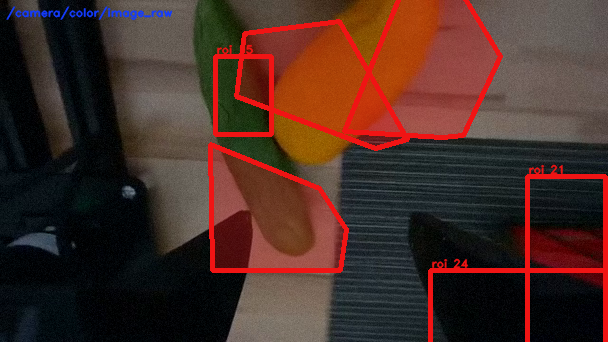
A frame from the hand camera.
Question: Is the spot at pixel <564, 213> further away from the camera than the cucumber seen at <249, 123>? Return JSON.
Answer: {"result": true}

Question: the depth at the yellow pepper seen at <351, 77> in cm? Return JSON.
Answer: {"result_cm": 14.8}

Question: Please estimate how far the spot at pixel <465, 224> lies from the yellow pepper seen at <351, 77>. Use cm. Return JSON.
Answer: {"result_cm": 14.9}

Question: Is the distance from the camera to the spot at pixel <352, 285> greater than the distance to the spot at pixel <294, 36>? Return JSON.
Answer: {"result": true}

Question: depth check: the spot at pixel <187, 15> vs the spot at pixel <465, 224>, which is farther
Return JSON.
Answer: {"result": "spot at pixel <465, 224>"}

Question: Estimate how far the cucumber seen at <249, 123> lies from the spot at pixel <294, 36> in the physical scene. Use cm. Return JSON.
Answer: {"result_cm": 6.1}

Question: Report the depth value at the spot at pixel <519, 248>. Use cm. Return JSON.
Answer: {"result_cm": 19.9}

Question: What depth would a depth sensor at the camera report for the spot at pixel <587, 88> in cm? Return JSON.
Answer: {"result_cm": 18.7}

